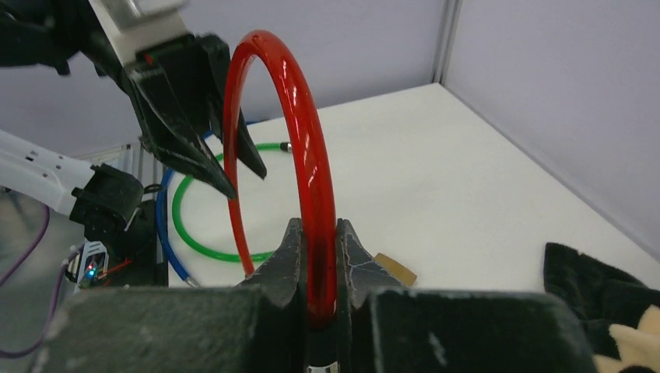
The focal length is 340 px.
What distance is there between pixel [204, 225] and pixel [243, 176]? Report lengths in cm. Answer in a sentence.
distance from pixel [204, 225] to pixel [243, 176] is roughly 13.2 cm

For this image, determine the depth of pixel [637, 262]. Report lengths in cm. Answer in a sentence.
The distance from the camera to pixel [637, 262] is 49.9 cm.

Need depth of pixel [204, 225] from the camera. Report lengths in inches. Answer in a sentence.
Pixel [204, 225] has a depth from the camera of 23.0 in.

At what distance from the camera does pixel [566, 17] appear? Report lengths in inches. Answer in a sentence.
Looking through the camera, pixel [566, 17] is about 22.2 in away.

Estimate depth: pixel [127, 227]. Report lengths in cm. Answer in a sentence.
The depth of pixel [127, 227] is 49.0 cm.

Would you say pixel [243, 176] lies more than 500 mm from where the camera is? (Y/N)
Y.

